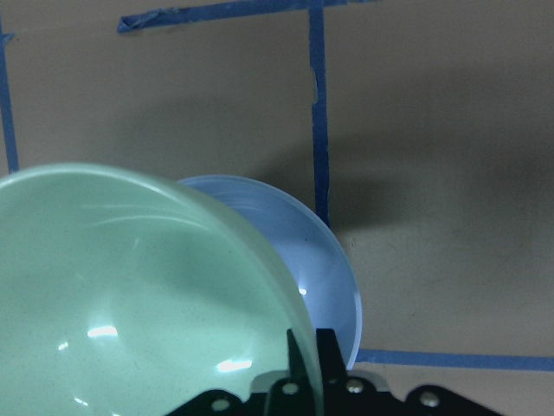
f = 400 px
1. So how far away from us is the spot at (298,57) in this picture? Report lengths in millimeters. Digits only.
251
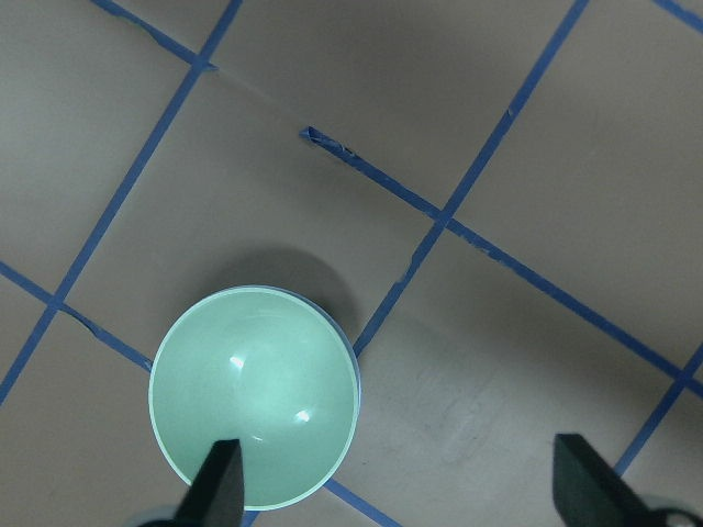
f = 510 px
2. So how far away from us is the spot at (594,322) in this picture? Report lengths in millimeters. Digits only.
417
